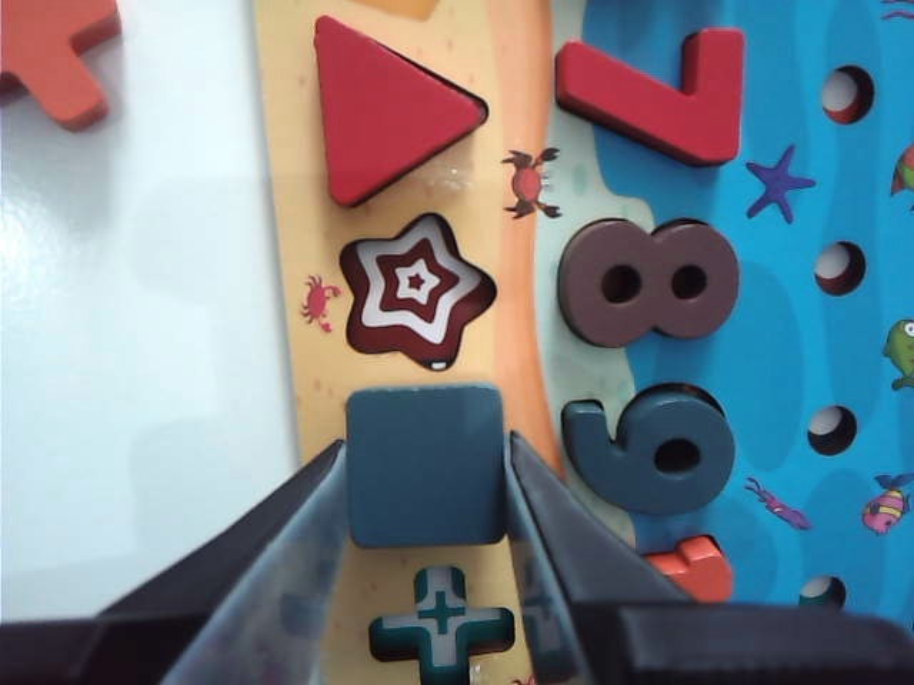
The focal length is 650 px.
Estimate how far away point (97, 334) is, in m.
0.133
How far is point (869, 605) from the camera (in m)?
0.166
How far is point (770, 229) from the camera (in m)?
0.143
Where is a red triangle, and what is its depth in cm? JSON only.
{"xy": [392, 113], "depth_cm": 12.6}
